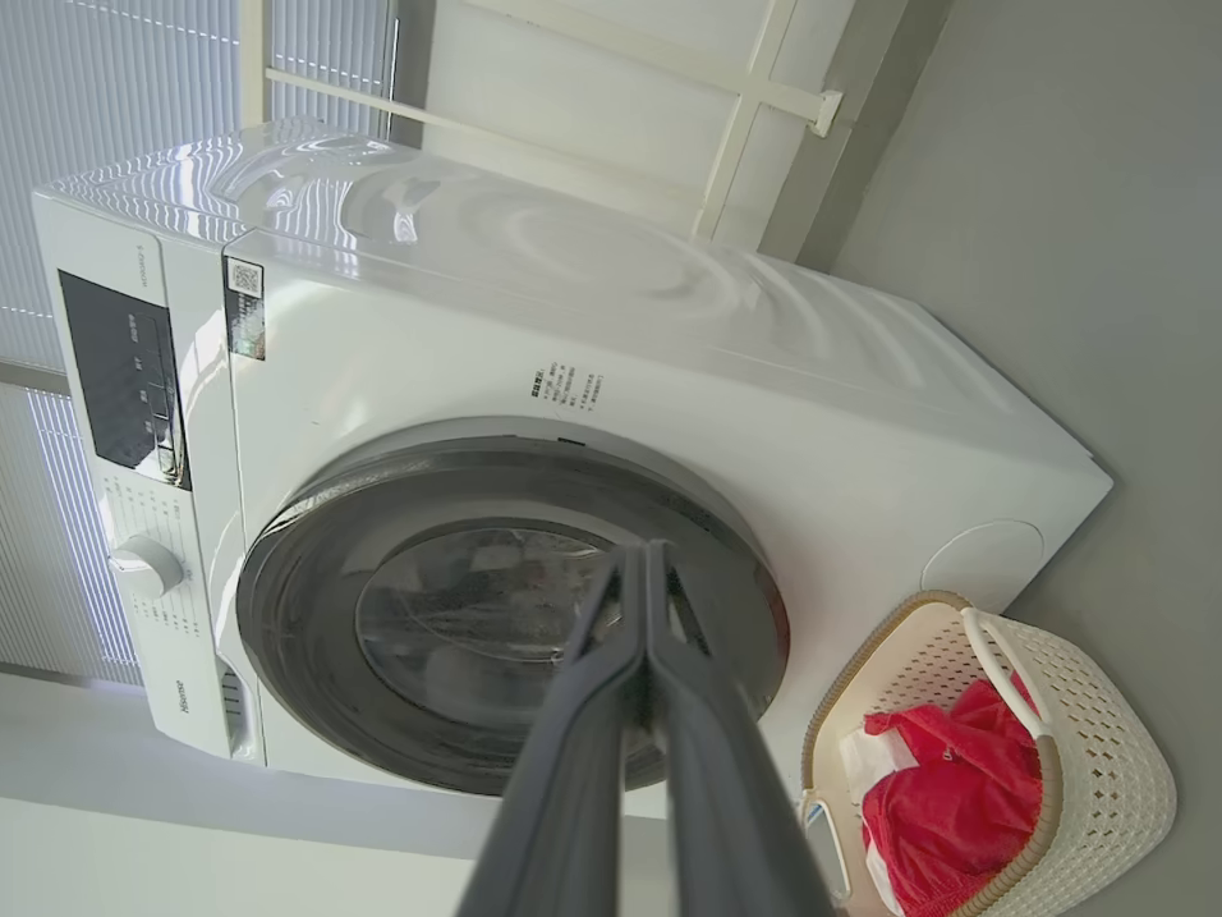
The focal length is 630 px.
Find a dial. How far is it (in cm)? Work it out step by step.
Position in the image: (141, 562)
Edges: (125, 542), (164, 594)
Span in pixels = √((164 − 125)² + (594 − 542)²) = 65 px
Actual span ≈ 5.3 cm
Distance = focal length × actual span / span in pixels = 630 × 5.3 / 65 = 51.4 cm
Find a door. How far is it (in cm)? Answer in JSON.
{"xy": [320, 576], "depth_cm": 47.7}
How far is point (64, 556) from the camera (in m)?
1.640
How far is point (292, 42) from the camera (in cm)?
102.9
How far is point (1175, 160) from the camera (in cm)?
48.6
